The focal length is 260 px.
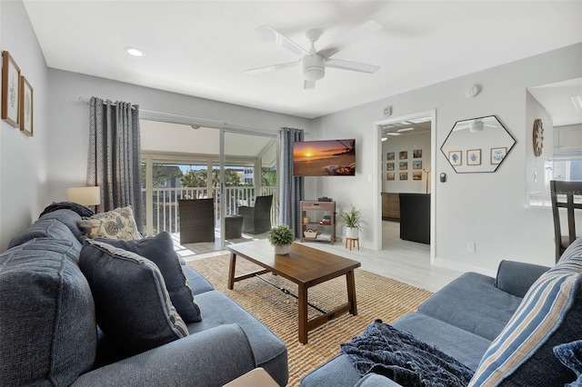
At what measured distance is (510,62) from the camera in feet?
9.28

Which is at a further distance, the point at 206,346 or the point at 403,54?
the point at 403,54

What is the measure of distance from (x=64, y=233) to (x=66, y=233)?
0.18ft

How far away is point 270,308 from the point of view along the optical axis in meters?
2.29

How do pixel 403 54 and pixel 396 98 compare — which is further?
pixel 396 98

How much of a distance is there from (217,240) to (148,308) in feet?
13.6

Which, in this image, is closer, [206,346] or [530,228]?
[206,346]

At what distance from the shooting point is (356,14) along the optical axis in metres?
2.02

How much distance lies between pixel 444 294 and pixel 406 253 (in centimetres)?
269

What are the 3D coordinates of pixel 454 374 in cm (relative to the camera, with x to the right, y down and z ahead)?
(56, 62, 90)

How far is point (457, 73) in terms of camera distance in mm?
3121

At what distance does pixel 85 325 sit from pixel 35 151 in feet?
7.96

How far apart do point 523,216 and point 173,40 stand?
155 inches

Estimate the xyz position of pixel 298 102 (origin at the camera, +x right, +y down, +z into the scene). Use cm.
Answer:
(13, -148, 425)

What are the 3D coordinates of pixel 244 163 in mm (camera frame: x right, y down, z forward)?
(-843, -548, 4715)

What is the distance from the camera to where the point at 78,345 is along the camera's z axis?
0.69 meters

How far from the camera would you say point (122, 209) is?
236cm

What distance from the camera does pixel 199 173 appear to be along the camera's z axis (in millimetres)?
5523

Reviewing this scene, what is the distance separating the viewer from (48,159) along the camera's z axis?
292 cm

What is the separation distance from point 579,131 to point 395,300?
3045 millimetres

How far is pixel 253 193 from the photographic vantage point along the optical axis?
16.2 ft

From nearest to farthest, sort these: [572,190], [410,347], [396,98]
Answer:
[410,347], [572,190], [396,98]

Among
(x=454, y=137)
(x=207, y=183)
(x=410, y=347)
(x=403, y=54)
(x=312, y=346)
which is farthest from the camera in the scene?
(x=207, y=183)
